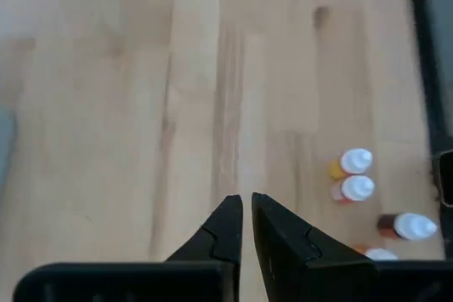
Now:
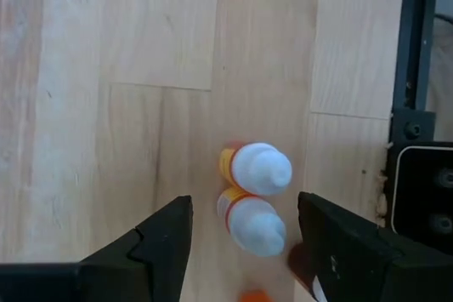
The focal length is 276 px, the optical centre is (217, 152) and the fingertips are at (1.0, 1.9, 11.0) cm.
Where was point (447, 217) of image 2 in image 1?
out of view
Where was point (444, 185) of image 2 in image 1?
out of view
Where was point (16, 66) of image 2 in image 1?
[231, 128]
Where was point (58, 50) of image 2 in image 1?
[247, 117]
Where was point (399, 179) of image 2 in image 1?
[440, 172]
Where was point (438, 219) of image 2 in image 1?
out of view
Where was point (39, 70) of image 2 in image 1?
[240, 127]
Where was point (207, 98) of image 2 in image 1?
[318, 136]
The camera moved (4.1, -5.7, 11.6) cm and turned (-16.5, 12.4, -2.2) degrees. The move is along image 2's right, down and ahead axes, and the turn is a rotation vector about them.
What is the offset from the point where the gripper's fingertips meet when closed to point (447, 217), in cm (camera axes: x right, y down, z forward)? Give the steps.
Same point in image 1: out of view, so can't triangulate
Depth by eye ≈ 10.5 cm
Right of the camera ≈ 8.9 cm
Down from the camera ≈ 2.5 cm
Offset = (right, down, depth) − fingertips = (8.9, 2.5, 10.5) − (1.0, 1.9, 11.0) = (7.9, 0.6, -0.5) cm
Would closing now pinch that exact spot? no
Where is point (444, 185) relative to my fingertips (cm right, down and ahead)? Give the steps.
Same point in image 1: out of view, so can't triangulate
Depth by eye ≈ 10.6 cm
Right of the camera = (x − centre x) × depth ÷ focal length = (444 − 217) × 10.6 ÷ 276 = 8.7 cm
Down from the camera = (y − centre y) × depth ÷ focal length = (185 − 152) × 10.6 ÷ 276 = 1.3 cm
Offset = (right, down, depth) − fingertips = (8.7, 1.3, 10.6) − (1.0, 1.9, 11.0) = (7.7, -0.6, -0.4) cm
Would closing now pinch that exact spot? no
